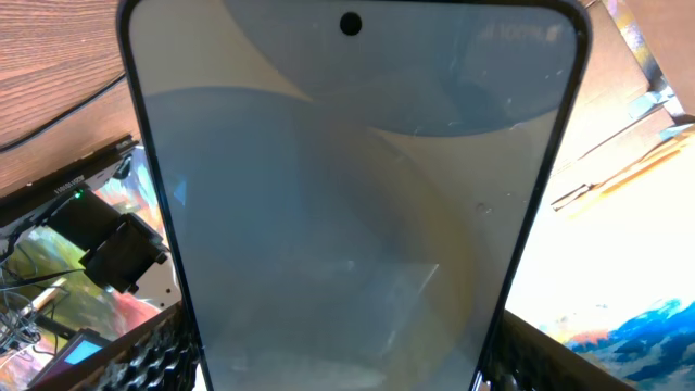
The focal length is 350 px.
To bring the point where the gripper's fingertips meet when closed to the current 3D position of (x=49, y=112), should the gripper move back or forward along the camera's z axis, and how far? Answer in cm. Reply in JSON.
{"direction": "forward", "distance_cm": 22.2}

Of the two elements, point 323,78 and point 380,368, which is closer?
point 323,78

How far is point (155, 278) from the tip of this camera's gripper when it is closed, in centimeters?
40.9

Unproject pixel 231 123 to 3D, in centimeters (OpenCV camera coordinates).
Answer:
(-2.2, -1.4, 6.6)

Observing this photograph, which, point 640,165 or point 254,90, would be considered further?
point 640,165

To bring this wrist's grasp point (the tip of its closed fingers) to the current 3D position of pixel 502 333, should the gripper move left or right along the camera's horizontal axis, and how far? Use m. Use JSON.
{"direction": "right", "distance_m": 0.038}

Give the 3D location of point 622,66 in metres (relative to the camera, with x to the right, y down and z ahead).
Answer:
(0.610, -0.288, 0.776)

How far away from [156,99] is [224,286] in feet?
0.140

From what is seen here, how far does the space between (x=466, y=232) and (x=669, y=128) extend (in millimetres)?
1054

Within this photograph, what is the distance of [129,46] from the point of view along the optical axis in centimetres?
6.0

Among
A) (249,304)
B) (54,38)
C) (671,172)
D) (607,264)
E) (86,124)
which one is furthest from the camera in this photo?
(607,264)

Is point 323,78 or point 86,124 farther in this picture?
point 86,124

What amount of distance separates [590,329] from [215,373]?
4.934ft

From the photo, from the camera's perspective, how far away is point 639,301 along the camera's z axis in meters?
1.119

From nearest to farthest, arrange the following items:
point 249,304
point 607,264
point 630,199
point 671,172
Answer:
1. point 249,304
2. point 671,172
3. point 630,199
4. point 607,264

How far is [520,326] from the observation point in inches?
3.09

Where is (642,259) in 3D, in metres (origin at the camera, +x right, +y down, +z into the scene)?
(0.863, 0.185, 1.025)

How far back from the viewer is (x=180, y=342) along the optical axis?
0.274 feet

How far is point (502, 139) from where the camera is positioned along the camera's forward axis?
66mm

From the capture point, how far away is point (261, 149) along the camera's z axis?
0.068 meters

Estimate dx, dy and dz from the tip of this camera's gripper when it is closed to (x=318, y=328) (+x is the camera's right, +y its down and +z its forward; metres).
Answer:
(-0.006, -0.001, -0.009)

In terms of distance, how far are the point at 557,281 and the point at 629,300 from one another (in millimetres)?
236

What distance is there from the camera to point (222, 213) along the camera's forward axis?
7.4 cm

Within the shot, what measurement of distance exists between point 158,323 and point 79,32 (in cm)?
29.2

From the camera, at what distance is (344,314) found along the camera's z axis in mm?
85

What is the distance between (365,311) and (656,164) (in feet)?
3.595

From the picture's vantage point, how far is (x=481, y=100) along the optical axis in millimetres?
63
